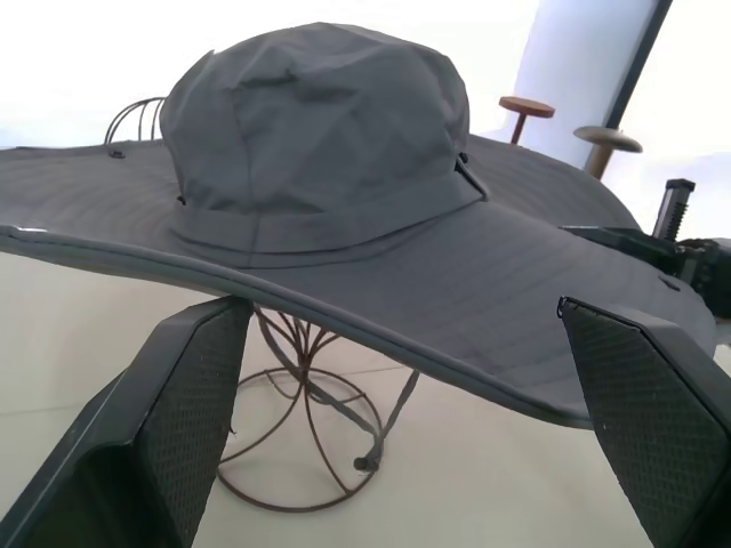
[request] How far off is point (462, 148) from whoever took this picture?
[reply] Close to 19.1 cm.
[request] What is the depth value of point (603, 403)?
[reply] Approximately 8.6 cm.
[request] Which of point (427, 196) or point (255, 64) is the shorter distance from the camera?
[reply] That's point (255, 64).
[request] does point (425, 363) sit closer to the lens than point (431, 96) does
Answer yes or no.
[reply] Yes.
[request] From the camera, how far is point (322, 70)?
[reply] The depth is 14.7 cm.
